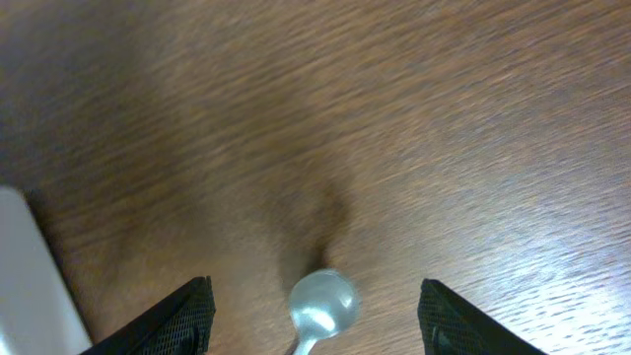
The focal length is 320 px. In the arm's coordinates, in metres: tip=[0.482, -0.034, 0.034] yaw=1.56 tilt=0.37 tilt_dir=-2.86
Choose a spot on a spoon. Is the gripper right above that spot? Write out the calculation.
Spoon: at (325, 301)
Going straight down, the gripper lands at: (323, 252)
Offset right in the image ≈ 0.002 m
Offset up in the image ≈ -0.015 m
Image right, in the arm's axes = (cos(yaw), sin(yaw)) = (cos(1.56), sin(1.56)) = (0.011, 1.000)
Image up, in the arm's axes = (-sin(yaw), cos(yaw)) = (-1.000, 0.011)
Move = offset right × image right + offset up × image up = 0.002 × (0.011, 1.000) + (-0.015) × (-1.000, 0.011) = (0.015, 0.002) m
Target = tip + move = (0.482, -0.034) + (0.015, 0.002) = (0.497, -0.032) m
Distance to move = √(0.015² + 0.002²) = 0.015 m
Lined up (within 0.02 m)? 0.015 < 0.02, so yes
